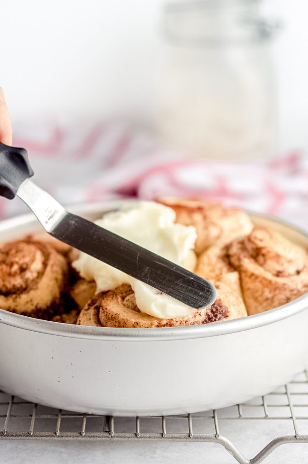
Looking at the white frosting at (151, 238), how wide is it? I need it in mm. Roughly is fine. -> roughly 66mm
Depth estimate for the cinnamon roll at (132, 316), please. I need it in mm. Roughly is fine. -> roughly 453mm
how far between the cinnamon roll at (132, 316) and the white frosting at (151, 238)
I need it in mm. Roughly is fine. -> roughly 73mm
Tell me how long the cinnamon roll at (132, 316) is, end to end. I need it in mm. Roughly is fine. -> roughly 86mm
